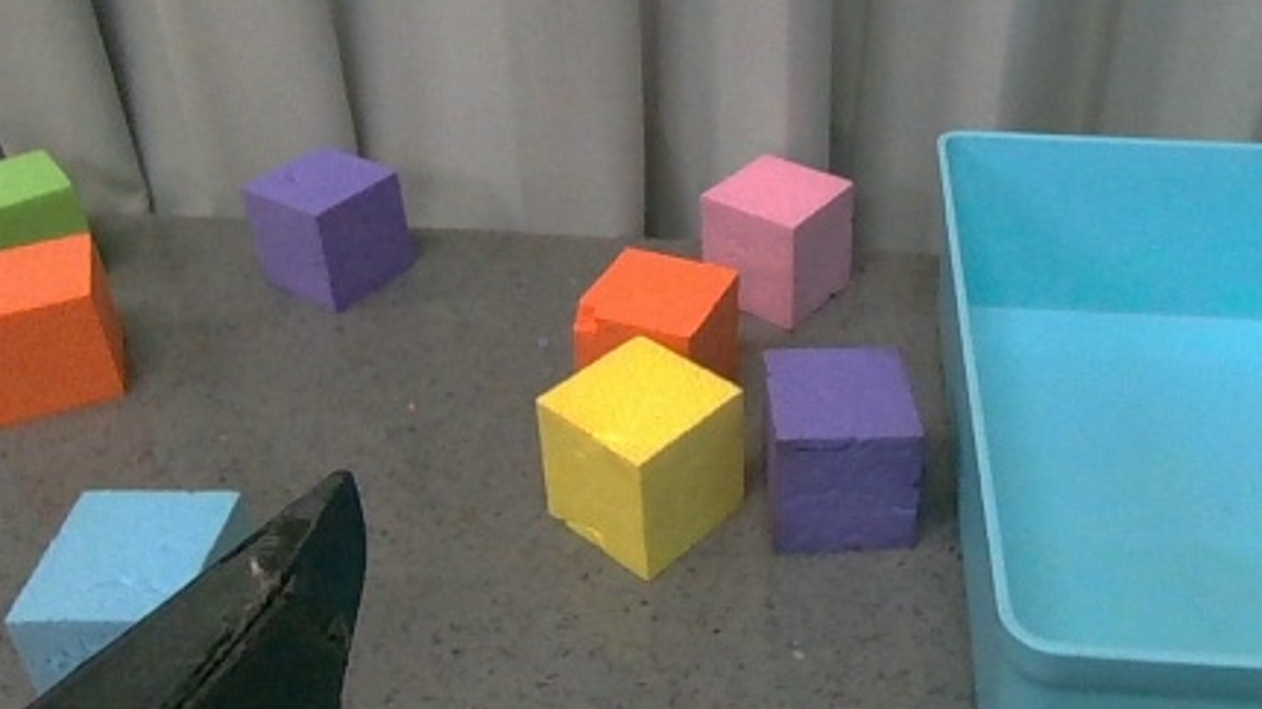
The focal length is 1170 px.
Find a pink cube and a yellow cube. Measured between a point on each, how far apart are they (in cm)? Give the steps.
Pink cube: at (777, 221), depth ~ 59.9 cm
Yellow cube: at (642, 432), depth ~ 44.8 cm
Offset across the image ~ 10.2 cm
Depth offset = 59.9 - 44.8 = 15.1 cm
Straight-line distance = sqrt(offset across the image**2 + depth offset**2) = sqrt(10.2**2 + 15.1**2) = 18.2 cm
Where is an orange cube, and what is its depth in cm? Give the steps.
Pixel: (36, 332)
Edge pixels: (14, 246), (55, 411)
Apparent size = sqrt((55 - 14)**2 + (411 - 246)**2) = 170 px
Actual size ~ 8.4 cm
Distance from the camera = focal length * actual size / apparent size = 1170 * 8.4 / 170 = 57.8 cm
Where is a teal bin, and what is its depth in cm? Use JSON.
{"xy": [1201, 329], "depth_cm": 61.8}
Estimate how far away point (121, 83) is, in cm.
71.0
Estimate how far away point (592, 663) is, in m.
0.431
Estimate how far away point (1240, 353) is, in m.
0.599
